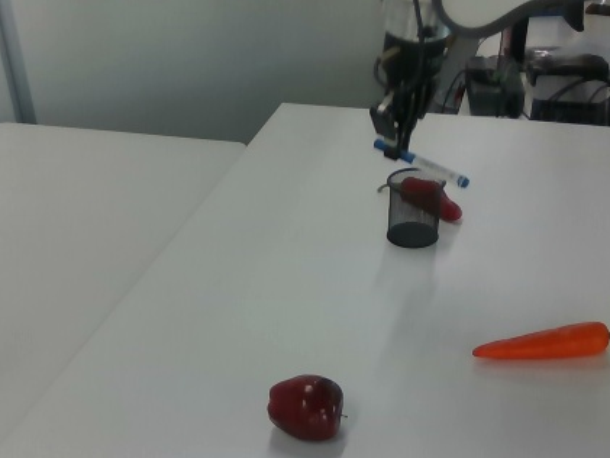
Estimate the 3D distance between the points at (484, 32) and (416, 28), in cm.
12.9
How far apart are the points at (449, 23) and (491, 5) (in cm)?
5.6
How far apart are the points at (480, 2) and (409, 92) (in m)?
0.229
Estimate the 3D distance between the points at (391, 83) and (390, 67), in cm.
2.0
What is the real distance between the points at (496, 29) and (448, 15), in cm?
5.2
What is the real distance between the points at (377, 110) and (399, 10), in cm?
12.3
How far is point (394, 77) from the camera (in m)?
1.095
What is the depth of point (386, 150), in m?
1.186
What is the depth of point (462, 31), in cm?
93.4
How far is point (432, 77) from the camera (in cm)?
109.4
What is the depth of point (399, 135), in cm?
115.9
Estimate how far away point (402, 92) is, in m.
1.106
